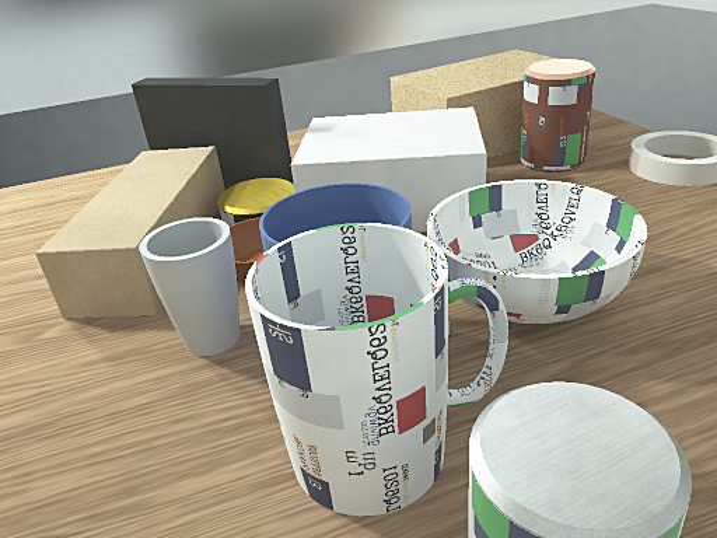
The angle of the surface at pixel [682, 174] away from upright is 0°.
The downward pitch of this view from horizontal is 31°.
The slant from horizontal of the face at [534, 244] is 43°.
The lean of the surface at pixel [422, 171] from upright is 0°.
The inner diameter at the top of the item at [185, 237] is 5.4 cm.
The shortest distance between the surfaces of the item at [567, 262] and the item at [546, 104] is 17.4 cm.
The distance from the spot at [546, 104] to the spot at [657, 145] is 15.2 cm.
